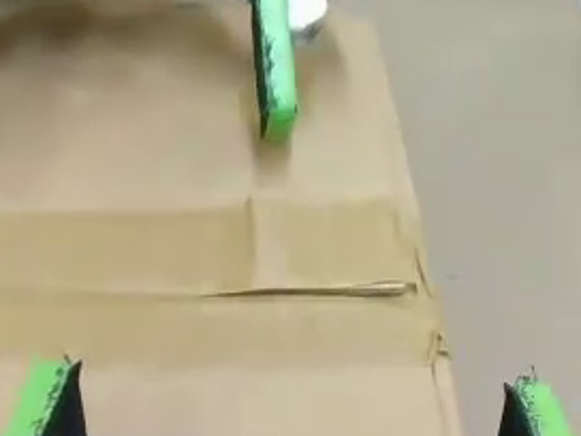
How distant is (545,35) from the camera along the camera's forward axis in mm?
480

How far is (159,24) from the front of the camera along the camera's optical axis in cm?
24.5

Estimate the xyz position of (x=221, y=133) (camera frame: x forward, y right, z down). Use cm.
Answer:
(21.6, -1.9, -2.4)

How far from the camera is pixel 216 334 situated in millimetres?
173

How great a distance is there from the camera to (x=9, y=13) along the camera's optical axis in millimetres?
241

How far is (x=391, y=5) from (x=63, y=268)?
35.0cm

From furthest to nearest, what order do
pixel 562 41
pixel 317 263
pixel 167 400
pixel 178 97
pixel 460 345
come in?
pixel 562 41
pixel 460 345
pixel 178 97
pixel 317 263
pixel 167 400

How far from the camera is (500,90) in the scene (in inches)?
17.02

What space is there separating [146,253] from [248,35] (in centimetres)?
9.4

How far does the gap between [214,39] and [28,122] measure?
0.07m

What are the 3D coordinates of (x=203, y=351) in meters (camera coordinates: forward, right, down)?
(0.168, -0.019, 0.029)

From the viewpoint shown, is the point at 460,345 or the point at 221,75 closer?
the point at 221,75

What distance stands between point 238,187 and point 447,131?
221 mm

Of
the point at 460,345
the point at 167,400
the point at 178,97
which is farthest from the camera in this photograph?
the point at 460,345

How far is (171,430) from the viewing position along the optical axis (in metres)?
0.15

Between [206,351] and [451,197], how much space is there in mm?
225

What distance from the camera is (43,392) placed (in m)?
0.12

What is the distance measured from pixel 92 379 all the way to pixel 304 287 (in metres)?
0.06

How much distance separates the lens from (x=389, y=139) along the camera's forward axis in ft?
0.72

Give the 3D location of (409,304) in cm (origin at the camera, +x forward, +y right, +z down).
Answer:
(18.4, 2.9, 2.1)

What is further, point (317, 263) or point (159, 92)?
point (159, 92)

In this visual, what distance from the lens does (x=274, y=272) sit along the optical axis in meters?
0.19

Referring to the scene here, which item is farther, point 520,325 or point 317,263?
point 520,325
